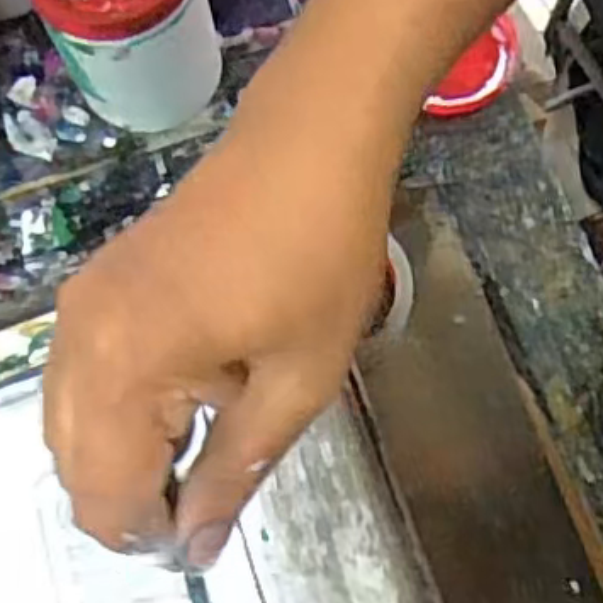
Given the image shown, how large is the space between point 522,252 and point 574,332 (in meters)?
0.064

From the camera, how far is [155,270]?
0.834 ft

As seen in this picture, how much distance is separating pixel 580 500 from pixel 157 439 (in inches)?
17.17

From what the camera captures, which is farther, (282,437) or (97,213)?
(97,213)

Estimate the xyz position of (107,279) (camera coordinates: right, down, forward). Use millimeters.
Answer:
(-51, -6, 255)

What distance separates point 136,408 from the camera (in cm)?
24.5

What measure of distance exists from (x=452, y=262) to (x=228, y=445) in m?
0.409

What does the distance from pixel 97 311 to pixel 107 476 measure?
4.1 cm

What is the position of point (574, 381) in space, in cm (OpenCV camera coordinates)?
(17.9, 5.2, 63.9)

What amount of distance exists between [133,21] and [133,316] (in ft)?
1.128

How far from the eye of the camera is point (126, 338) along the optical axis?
24.4cm

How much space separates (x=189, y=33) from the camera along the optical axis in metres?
0.665

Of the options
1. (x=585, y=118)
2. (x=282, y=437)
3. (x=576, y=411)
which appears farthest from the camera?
(x=585, y=118)

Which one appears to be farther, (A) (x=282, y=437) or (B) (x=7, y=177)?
(B) (x=7, y=177)

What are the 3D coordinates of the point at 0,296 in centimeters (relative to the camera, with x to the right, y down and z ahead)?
(-20.5, -0.4, 66.7)

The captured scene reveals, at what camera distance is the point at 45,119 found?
68.6 centimetres

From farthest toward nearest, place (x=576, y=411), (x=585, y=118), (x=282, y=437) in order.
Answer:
(x=585, y=118) → (x=576, y=411) → (x=282, y=437)

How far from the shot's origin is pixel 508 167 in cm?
67.8

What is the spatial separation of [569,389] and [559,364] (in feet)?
0.057

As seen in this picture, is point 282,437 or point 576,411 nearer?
point 282,437

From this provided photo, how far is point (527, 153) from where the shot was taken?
0.684 metres

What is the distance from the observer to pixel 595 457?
626mm

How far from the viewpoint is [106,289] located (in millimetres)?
252
